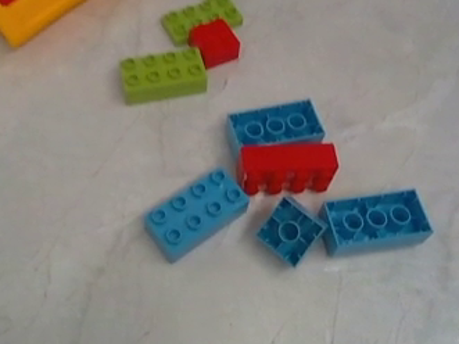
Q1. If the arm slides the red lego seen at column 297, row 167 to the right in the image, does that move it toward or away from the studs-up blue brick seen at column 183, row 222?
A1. away from

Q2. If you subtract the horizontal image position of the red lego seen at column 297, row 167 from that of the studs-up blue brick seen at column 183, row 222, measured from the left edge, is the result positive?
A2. no

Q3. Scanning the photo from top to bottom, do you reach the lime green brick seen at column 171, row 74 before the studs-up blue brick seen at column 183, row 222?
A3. yes

